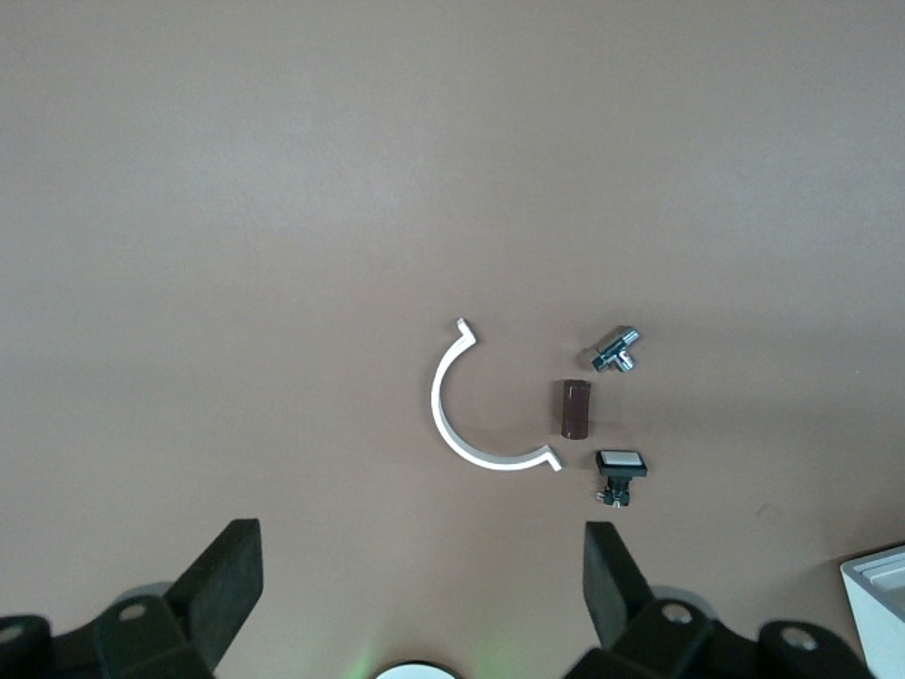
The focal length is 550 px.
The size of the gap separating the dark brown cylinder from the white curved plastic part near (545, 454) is 2.0 cm.
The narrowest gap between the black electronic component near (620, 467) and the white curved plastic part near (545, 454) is 3.8 cm.
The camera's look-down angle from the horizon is 79°.
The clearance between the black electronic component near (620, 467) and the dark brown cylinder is 2.8 cm.
